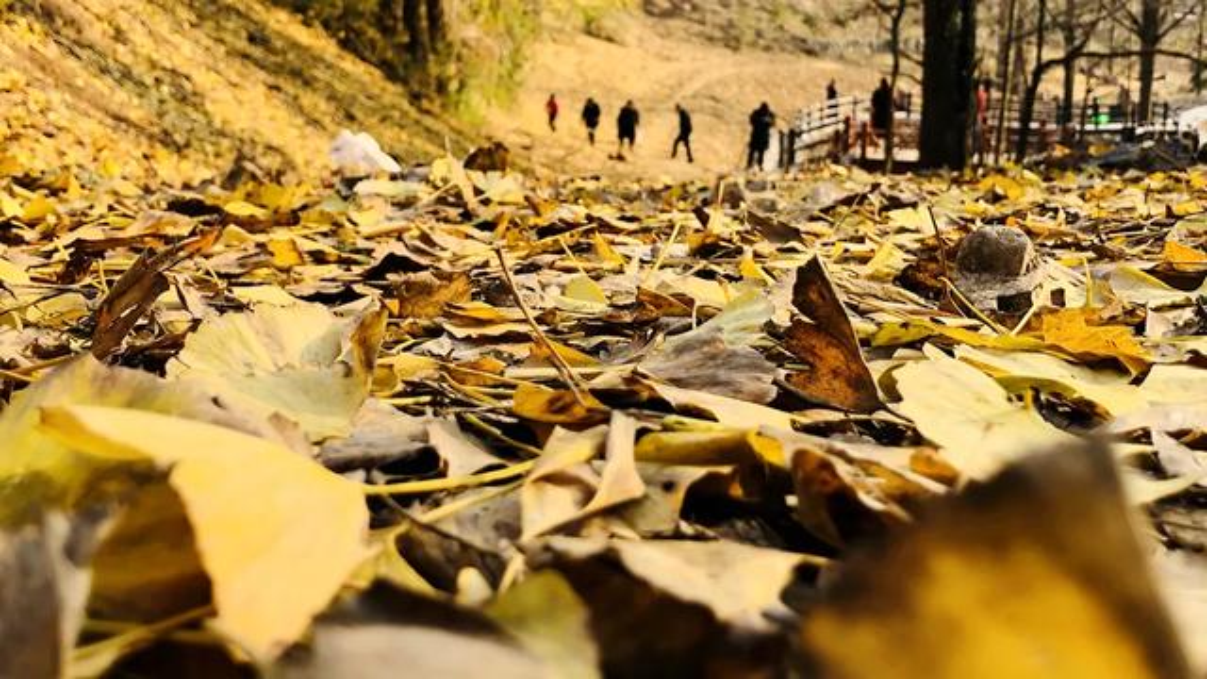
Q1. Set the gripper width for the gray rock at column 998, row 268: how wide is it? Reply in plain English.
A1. Edge to edge, the gray rock at column 998, row 268 spans 6.0 cm.

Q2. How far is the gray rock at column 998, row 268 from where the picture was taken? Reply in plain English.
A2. Along the camera's viewing axis, the gray rock at column 998, row 268 is 117.3 cm out.

